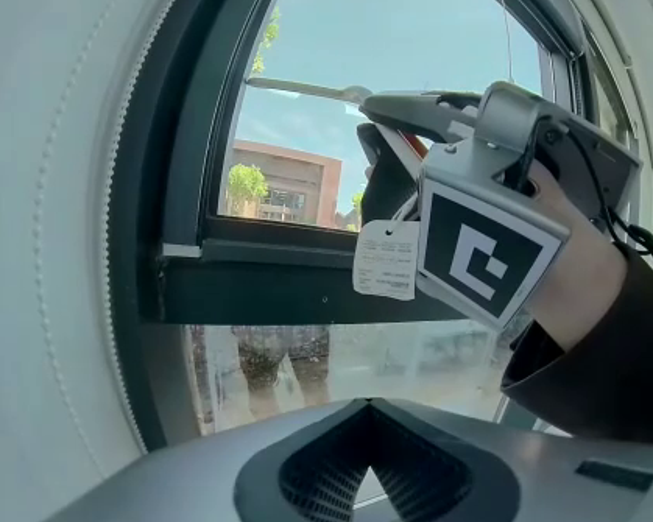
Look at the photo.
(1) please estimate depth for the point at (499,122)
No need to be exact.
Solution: 0.10 m
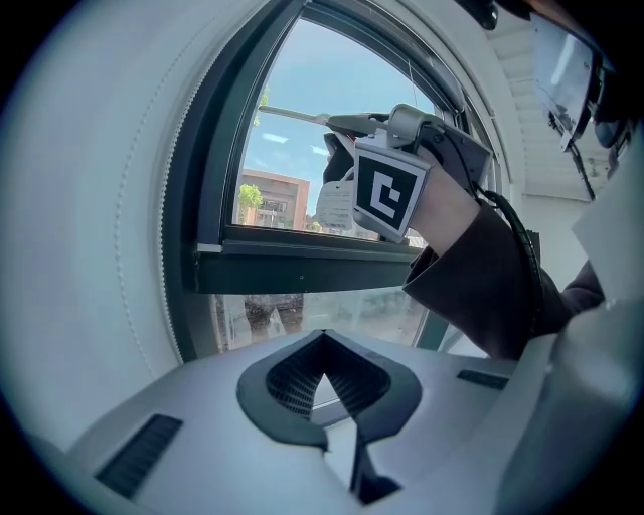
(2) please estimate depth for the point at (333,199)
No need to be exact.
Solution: 0.14 m
